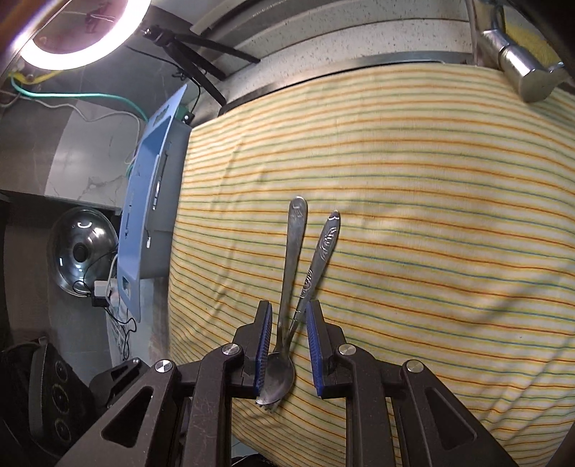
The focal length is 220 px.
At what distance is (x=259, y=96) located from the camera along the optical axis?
0.870 feet

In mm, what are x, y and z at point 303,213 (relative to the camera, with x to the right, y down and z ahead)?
(11, -28, 166)

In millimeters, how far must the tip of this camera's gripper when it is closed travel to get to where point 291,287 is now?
37

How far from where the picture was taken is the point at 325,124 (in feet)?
0.522

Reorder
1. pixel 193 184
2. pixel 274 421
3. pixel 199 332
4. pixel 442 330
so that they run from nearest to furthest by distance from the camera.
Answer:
pixel 442 330 < pixel 274 421 < pixel 199 332 < pixel 193 184

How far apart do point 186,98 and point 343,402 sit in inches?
24.21

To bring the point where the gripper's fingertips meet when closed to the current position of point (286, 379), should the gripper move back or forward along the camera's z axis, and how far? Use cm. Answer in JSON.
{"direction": "forward", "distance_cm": 2.7}

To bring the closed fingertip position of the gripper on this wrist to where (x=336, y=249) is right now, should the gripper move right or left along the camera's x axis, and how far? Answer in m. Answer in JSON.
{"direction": "right", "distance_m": 0.031}

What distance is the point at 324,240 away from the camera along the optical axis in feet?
0.498

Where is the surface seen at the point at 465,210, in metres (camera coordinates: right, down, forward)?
(0.102, -0.023, 0.098)

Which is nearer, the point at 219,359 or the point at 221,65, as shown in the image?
the point at 219,359

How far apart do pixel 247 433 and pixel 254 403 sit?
0.058 meters

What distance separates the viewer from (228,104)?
0.311 metres

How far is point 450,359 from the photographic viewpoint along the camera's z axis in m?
0.093

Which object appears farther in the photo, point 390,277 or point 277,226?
point 277,226

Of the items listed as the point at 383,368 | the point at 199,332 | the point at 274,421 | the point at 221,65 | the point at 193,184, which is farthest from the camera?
the point at 221,65

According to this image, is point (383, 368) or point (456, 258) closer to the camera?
point (383, 368)

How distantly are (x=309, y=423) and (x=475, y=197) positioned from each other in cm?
19.7

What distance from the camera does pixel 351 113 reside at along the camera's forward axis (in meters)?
0.145

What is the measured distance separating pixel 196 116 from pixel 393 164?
1.400ft

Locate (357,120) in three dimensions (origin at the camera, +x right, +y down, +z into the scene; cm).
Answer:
(5.2, -9.8, 14.2)

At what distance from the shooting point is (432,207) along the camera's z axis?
0.110m

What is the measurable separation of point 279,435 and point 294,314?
0.126 m

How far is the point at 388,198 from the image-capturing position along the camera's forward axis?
0.127m

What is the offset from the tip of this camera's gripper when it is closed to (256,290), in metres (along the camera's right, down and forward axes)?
(-0.029, -0.002, 0.058)

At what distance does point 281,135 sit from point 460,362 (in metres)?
0.224

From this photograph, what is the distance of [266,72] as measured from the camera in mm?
271
